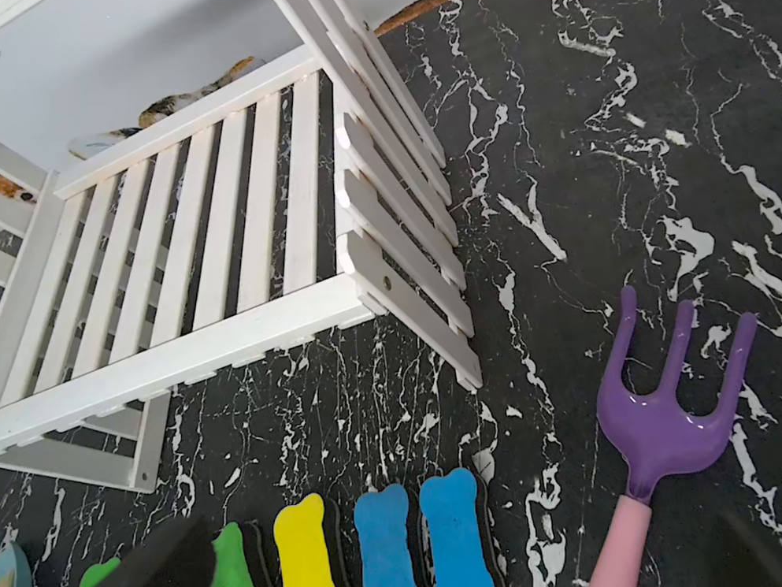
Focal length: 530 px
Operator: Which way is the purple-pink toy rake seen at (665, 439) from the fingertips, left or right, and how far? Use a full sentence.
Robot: In the left-right direction, the purple-pink toy rake seen at (665, 439) is displaced from the claw by 11.0 centimeters right.
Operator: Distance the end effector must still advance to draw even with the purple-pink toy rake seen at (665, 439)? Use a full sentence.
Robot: Ignoring sideways offset, the purple-pink toy rake seen at (665, 439) is ahead of the fingertips along the tool axis by 15.2 centimeters.
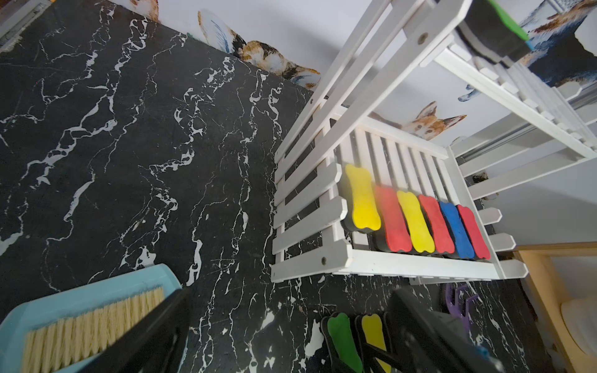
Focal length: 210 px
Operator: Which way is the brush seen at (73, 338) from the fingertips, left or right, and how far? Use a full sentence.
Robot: In the left-right direction, the brush seen at (73, 338) is displaced from the claw by 20.2 centimeters left.
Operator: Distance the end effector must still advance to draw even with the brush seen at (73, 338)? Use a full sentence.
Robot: Ignoring sideways offset, the brush seen at (73, 338) is ahead of the fingertips along the tool axis by 4.9 centimeters.
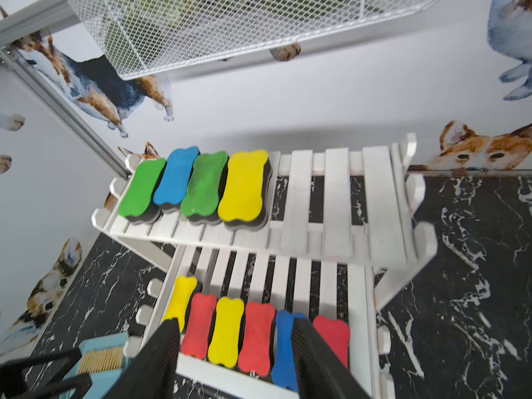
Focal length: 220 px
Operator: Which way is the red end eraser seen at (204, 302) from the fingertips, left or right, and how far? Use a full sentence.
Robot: In the left-right direction, the red end eraser seen at (204, 302) is displaced from the claw by 4.5 centimeters left.
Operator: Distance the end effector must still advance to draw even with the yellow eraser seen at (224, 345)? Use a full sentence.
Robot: Ignoring sideways offset, the yellow eraser seen at (224, 345) is ahead of the fingertips along the tool axis by 10.5 centimeters.
